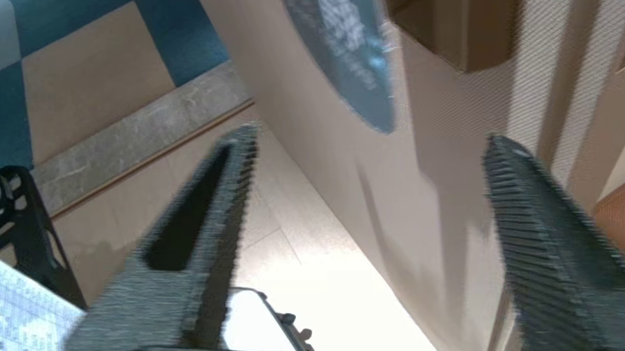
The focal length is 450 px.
Q1. the camera and the point at (592, 148) less than 0.25 metres apart?
A1. Yes

Q2. the camera and the point at (555, 57) less than 0.07 metres apart?
A2. No

Q3. the camera and the point at (22, 125) less than 1 metre apart?
A3. No

